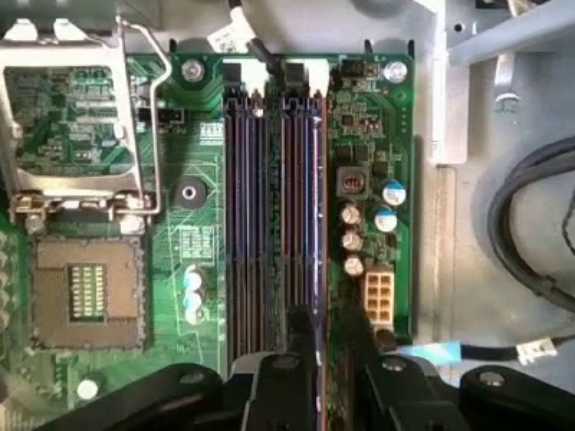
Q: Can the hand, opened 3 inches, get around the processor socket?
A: yes
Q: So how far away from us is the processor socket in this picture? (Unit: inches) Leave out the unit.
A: 8.1
